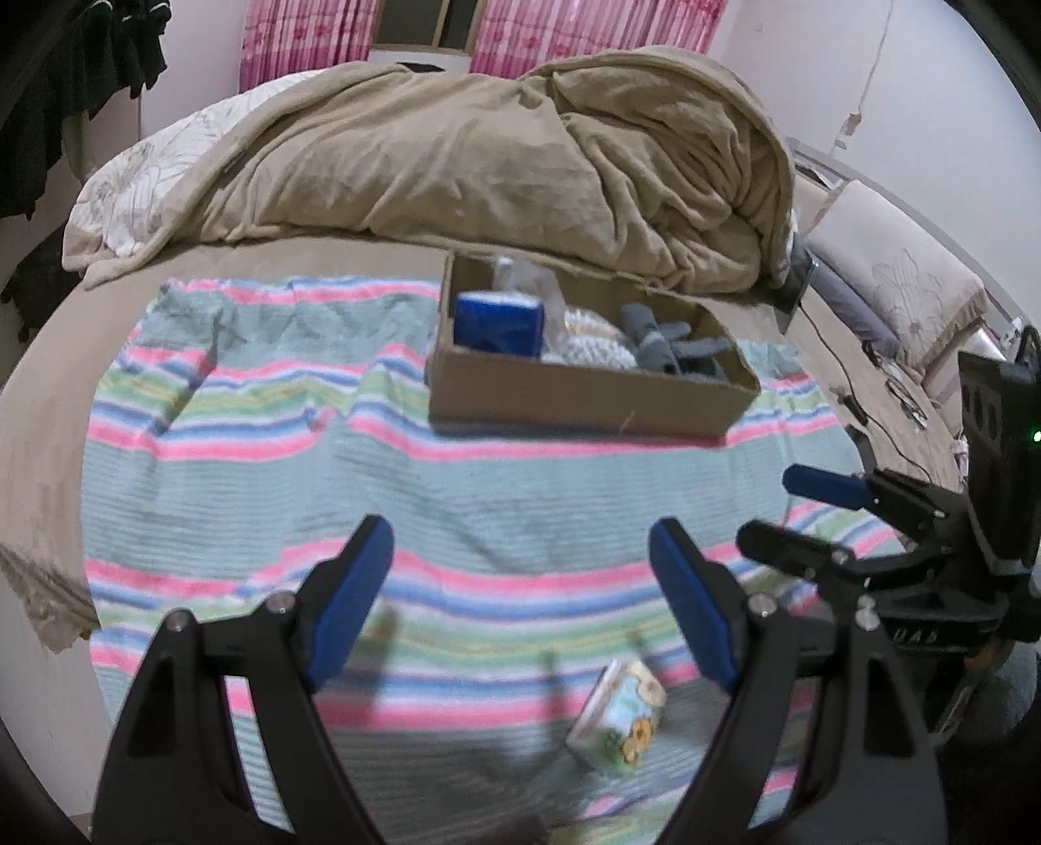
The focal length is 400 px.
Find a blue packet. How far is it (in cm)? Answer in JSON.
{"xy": [498, 324], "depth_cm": 24.6}
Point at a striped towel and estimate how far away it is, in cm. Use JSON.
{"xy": [261, 455], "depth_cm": 22.8}
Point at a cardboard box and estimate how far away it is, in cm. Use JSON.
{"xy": [580, 397], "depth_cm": 26.5}
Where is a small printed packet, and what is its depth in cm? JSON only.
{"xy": [619, 715], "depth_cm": 16.1}
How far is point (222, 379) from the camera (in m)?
0.253
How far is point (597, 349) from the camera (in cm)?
28.9
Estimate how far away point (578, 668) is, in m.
0.200
